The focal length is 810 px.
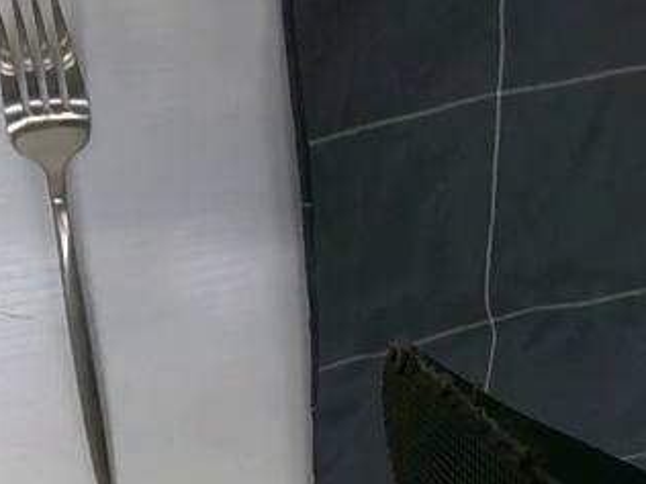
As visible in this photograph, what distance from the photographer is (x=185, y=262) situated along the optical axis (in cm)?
28.7

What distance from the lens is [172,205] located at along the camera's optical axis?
0.908ft

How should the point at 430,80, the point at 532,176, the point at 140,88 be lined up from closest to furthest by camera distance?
the point at 140,88 → the point at 430,80 → the point at 532,176

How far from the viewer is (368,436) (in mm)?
329

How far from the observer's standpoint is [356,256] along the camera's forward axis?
11.50 inches

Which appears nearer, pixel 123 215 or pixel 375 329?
pixel 123 215

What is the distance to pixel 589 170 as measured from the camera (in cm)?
31.1

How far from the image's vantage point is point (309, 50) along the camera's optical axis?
258 mm

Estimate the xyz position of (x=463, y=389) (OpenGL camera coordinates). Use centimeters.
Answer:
(2.0, -2.2, -12.3)

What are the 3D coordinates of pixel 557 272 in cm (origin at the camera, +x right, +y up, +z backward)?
(8.8, -1.2, -32.6)

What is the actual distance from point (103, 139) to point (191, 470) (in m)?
0.15

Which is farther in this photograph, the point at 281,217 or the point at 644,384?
the point at 644,384

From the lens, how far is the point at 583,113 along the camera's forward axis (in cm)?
30.1

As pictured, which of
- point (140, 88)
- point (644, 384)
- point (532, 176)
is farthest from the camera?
point (644, 384)

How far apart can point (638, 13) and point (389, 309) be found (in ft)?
0.43

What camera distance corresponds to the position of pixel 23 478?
0.31 m

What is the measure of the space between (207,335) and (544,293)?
0.434 feet

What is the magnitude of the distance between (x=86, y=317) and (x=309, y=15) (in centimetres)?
13.2

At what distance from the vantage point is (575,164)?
1.014 feet

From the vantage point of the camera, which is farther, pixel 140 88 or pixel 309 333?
pixel 309 333

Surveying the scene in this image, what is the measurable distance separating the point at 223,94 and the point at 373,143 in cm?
5.3

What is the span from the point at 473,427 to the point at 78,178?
193mm

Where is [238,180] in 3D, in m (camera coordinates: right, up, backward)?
(-0.030, 0.021, -0.280)
